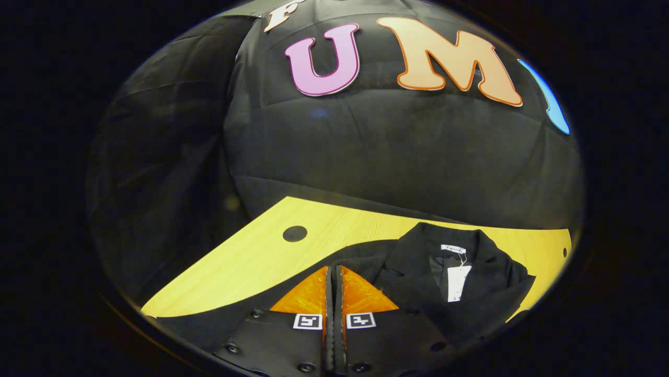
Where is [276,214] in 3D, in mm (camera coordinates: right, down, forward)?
(-128, 25, 395)

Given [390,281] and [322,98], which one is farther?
[322,98]

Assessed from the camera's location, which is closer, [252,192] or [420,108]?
[420,108]

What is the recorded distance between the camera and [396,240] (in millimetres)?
280

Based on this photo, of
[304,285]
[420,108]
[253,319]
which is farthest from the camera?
[420,108]

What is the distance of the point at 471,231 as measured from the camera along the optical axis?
26.1cm

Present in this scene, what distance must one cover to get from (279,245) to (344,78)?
1.589 ft

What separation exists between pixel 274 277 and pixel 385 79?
0.518 meters

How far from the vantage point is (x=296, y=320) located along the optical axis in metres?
0.061

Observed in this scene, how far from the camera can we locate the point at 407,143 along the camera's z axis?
0.365 m

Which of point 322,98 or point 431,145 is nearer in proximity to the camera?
point 431,145

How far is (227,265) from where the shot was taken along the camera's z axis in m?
0.244

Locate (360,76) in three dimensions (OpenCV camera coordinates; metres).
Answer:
(0.077, -0.371, 0.319)

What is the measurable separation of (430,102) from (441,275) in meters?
0.400

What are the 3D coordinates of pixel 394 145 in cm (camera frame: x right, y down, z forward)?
(16.1, -16.7, 38.6)

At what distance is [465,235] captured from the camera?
0.844 feet

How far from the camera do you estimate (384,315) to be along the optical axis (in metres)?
0.063

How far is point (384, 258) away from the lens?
0.229 metres

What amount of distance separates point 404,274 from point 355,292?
5.83 inches

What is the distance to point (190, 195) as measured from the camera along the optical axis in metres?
0.562

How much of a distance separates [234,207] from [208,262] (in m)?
0.646

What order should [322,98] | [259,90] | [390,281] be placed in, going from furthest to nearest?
[259,90]
[322,98]
[390,281]

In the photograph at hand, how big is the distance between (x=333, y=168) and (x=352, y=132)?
5.50 inches
